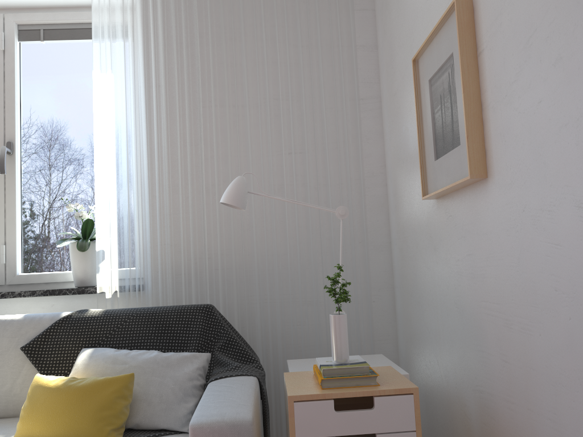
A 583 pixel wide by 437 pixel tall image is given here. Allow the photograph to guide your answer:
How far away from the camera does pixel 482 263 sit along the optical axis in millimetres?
1453

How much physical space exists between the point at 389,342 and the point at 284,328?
524mm

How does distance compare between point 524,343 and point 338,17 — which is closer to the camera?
point 524,343

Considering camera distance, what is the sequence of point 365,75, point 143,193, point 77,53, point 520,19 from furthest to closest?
point 77,53 > point 365,75 > point 143,193 > point 520,19

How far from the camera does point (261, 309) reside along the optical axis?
2370 mm

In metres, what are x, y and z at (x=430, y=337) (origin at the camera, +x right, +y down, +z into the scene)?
(0.54, 0.43, 1.95)

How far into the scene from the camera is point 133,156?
94.3 inches

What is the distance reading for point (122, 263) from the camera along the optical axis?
2336 millimetres

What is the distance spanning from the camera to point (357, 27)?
2.57m

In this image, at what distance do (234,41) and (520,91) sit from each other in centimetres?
162

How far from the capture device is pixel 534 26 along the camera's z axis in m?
1.13

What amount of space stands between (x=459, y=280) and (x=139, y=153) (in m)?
1.55

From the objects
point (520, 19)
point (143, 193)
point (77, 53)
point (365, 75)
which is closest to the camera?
point (520, 19)

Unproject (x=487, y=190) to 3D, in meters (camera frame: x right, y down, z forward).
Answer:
(0.54, -0.10, 1.40)

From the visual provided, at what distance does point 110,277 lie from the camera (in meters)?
2.33

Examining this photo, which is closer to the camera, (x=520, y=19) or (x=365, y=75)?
(x=520, y=19)

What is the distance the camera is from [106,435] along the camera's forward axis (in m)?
1.54

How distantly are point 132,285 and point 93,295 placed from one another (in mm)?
228

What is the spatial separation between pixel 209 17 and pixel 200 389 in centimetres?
174

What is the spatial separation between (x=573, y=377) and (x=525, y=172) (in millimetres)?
466

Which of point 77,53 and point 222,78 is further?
point 77,53

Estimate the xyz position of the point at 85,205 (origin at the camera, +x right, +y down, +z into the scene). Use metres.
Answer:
(-1.10, -0.11, 2.68)

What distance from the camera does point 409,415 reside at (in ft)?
4.38
